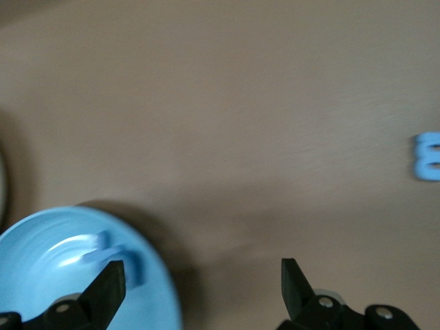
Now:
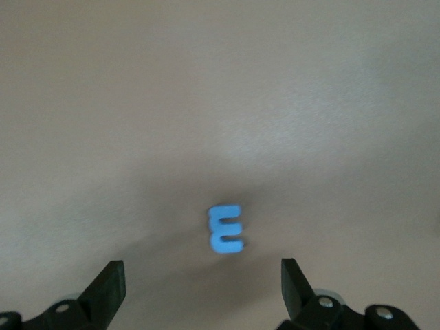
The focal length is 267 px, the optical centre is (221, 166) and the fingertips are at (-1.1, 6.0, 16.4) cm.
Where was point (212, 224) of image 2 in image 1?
[420, 150]
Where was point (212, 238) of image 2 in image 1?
[417, 164]
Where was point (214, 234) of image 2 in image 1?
[420, 160]
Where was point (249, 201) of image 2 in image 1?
out of view
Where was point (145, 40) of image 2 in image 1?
out of view
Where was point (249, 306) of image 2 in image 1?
out of view
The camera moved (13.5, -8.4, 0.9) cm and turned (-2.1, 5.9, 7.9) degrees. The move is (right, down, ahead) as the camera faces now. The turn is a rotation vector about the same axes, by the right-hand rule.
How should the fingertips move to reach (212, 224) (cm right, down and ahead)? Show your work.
Same point in image 1: (420, 150)
Lens distortion: small
Without the rotation = (420, 150) rotated by (2.1, -5.9, -7.9) degrees = (377, 118)
Parallax in x = 377 − 212 = 165 px
Pixels from centre = 377 − 221 = 156 px
Depth = (focal length × move right − pixels from centre × move ahead) ÷ parallax = (267 × 13.5 − 156 × 0.9) ÷ 165 = (3604.5 − 140.4) ÷ 165 = 3464.1 ÷ 165 = 21.0 cm
Right of the camera = (x − centre x) × depth ÷ focal length = (212 − 221) × 21.0 ÷ 267 = -0.7 cm
Down from the camera = (y − centre y) × depth ÷ focal length = (224 − 166) × 21.0 ÷ 267 = 4.6 cm
From the fingertips = (right, down, depth) − fingertips = (-0.7, 4.6, 21.0) − (-1.1, 6.0, 16.4) = (0.4, -1.4, 4.6) cm
Between the fingers? no
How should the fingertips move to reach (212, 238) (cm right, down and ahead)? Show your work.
Same point in image 1: (417, 164)
Lens distortion: small
Without the rotation = (417, 164) rotated by (2.1, -5.9, -7.9) degrees = (375, 131)
Parallax in x = 375 − 212 = 163 px
Pixels from centre = 375 − 221 = 154 px
Depth = (focal length × move right − pixels from centre × move ahead) ÷ parallax = (267 × 13.5 − 154 × 0.9) ÷ 163 = (3604.5 − 138.6) ÷ 163 = 3465.9 ÷ 163 = 21.3 cm
Right of the camera = (x − centre x) × depth ÷ focal length = (212 − 221) × 21.3 ÷ 267 = -0.7 cm
Down from the camera = (y − centre y) × depth ÷ focal length = (238 − 166) × 21.3 ÷ 267 = 5.7 cm
From the fingertips = (right, down, depth) − fingertips = (-0.7, 5.7, 21.3) − (-1.1, 6.0, 16.4) = (0.4, -0.3, 4.9) cm
Between the fingers? no
